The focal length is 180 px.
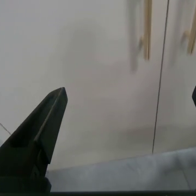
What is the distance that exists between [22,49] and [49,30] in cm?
5.2

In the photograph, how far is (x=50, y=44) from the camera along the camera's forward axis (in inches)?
10.53

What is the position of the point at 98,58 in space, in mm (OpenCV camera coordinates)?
(2, -63, 281)

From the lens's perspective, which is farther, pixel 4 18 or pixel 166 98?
pixel 166 98

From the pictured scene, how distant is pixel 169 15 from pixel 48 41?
17.5 cm

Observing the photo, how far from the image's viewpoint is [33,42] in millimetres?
267

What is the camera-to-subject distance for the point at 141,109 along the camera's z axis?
35.6cm

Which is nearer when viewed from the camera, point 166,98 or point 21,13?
point 21,13

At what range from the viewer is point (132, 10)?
0.234m

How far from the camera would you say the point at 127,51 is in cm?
27.2

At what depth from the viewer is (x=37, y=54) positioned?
27.9cm

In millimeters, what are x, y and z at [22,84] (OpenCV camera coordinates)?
(-128, -23, 317)

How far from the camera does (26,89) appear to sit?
325 millimetres

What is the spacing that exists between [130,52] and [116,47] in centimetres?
2.4

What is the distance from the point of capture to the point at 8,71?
0.983 feet

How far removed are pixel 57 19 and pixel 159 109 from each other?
0.819 ft
